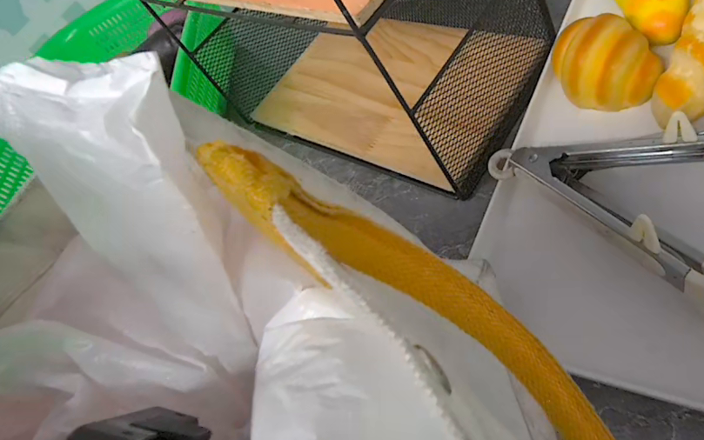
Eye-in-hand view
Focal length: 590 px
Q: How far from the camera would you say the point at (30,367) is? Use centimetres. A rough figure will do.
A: Around 26 centimetres
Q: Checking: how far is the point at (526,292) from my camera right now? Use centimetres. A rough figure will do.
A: Around 36 centimetres
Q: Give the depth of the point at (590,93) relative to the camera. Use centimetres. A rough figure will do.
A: Around 39 centimetres
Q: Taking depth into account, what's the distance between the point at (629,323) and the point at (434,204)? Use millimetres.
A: Around 180 millimetres
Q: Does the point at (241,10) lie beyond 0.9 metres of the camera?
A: No
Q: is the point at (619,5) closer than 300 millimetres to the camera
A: No
